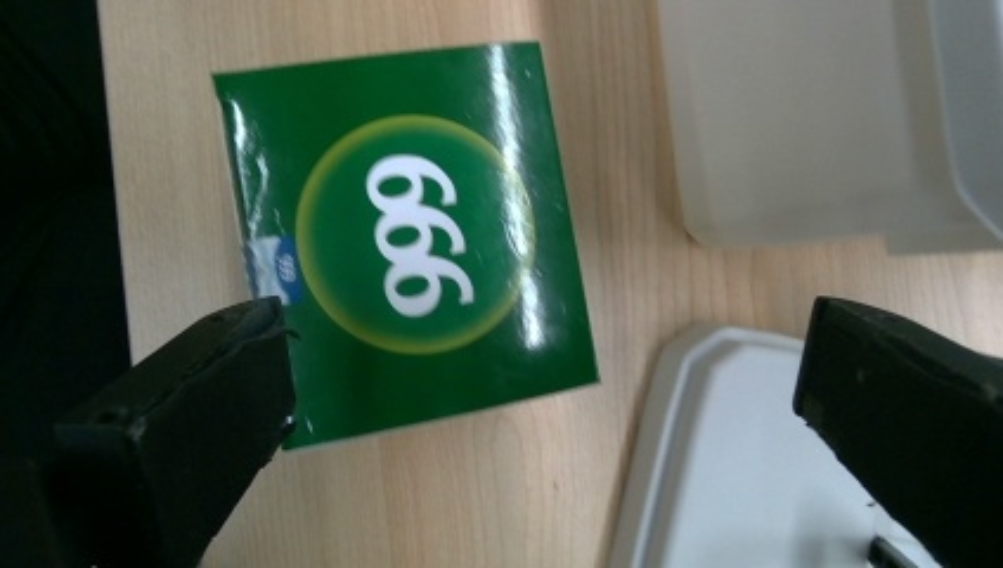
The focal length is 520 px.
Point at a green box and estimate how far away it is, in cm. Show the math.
Location: (396, 159)
Edge pixels: (376, 58), (440, 415)
Size in the image = sqrt((440 - 376)^2 + (415 - 58)^2) = 363 px
Actual size ≈ 8.3 cm
Depth = focal length * actual size / size in the image = 520 * 8.3 / 363 = 11.9 cm
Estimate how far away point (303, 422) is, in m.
0.11
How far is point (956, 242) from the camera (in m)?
0.10
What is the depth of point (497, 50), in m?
0.12
